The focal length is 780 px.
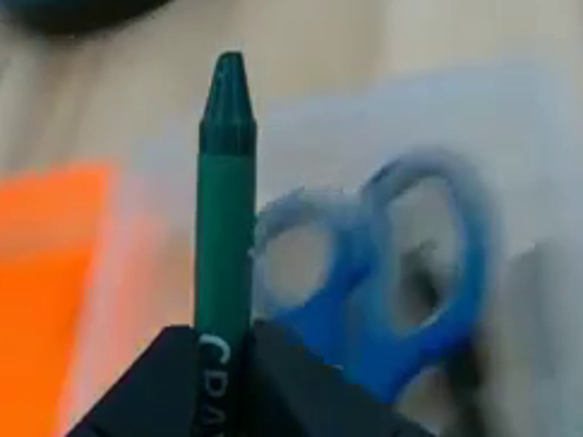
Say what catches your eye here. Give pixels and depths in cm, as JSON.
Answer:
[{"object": "green crayon", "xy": [221, 200], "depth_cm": 9.8}]

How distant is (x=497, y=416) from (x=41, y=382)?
14.7 centimetres

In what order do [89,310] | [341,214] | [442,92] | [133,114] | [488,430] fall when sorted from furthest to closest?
[133,114], [442,92], [341,214], [89,310], [488,430]

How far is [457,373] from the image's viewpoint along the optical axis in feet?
0.704

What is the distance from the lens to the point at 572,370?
0.215m

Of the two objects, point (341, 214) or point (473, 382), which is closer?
point (473, 382)

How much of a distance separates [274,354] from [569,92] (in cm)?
21.2

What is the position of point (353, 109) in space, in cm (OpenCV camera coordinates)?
(2.2, -4.1, 30.5)

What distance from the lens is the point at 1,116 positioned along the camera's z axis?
38.5cm

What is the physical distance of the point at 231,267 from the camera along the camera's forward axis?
9.8 cm

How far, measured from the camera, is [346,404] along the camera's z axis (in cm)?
8.0

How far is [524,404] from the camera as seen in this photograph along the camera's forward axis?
212 mm

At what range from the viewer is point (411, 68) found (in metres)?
0.310

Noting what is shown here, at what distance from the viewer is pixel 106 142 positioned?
342 mm

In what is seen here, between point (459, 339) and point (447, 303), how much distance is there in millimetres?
11

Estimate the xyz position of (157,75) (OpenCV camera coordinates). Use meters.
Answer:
(-0.064, -0.067, 0.362)

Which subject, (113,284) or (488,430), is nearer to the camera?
(488,430)

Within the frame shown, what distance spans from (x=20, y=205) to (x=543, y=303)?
0.202 meters
